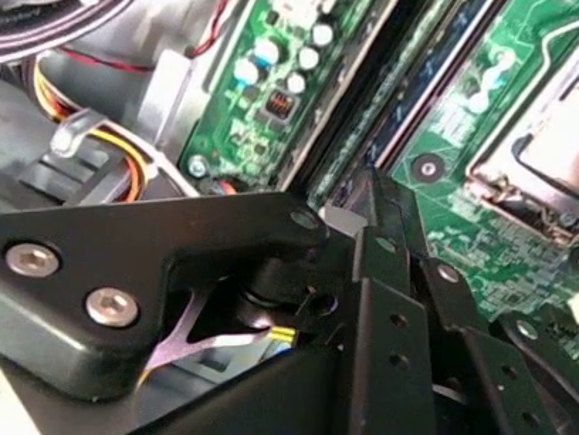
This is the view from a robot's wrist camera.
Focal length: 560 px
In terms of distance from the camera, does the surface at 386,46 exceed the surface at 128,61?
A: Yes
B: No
B: No
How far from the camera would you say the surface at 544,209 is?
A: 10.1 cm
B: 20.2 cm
B: 20.2 cm
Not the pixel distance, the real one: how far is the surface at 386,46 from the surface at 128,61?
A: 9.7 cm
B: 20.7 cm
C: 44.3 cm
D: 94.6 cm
A: 9.7 cm
